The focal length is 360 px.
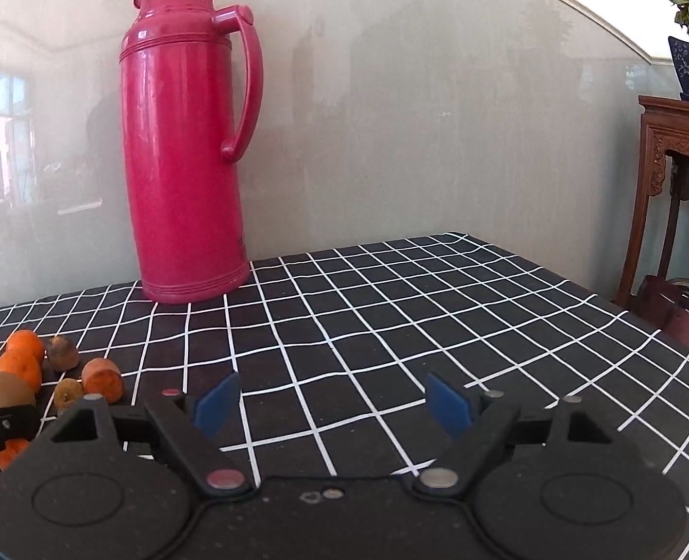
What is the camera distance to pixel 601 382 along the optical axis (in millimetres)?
211

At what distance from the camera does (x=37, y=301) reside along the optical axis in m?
0.358

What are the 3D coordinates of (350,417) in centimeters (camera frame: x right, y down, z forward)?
(0.4, 8.3, 20.7)

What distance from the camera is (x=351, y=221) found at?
1.738 feet

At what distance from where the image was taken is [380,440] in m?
0.188

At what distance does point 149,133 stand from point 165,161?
3.5 cm

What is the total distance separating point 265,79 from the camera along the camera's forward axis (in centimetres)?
42.0

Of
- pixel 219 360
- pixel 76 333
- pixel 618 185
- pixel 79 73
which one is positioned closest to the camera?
pixel 219 360

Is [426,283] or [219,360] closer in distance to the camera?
[219,360]

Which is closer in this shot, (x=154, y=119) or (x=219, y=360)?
(x=219, y=360)

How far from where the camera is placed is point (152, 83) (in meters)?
0.282

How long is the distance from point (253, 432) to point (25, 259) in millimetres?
463

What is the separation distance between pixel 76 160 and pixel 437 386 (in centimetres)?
50.1

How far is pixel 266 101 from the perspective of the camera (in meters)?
0.432

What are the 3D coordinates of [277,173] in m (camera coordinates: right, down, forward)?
(-0.090, -0.145, 0.471)

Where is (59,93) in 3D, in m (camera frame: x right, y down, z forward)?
(-0.379, -0.254, 0.322)

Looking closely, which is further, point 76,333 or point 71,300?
point 71,300

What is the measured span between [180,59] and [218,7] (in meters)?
0.169

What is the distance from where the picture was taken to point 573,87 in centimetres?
59.7

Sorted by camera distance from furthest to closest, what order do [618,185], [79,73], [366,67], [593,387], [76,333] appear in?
1. [618,185]
2. [366,67]
3. [79,73]
4. [76,333]
5. [593,387]

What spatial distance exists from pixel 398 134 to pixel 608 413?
458 mm

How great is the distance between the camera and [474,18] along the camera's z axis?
18.81 inches

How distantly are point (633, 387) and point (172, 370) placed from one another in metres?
0.352
